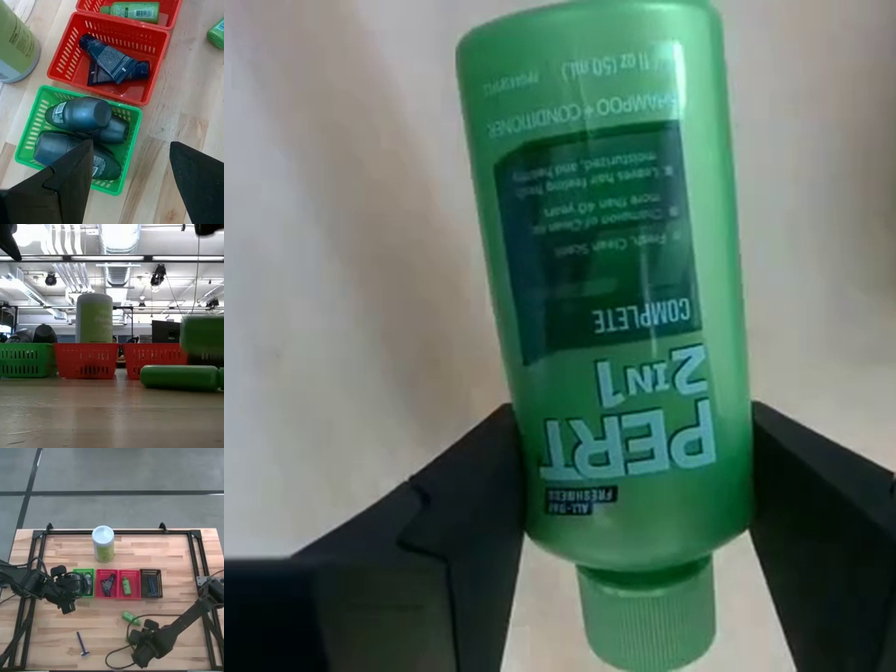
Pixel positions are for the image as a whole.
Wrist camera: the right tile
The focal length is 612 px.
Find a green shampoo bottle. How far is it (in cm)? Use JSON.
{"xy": [609, 281], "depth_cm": 7.9}
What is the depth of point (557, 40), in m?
0.076
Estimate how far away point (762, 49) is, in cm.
13.5
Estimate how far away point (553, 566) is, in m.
0.148
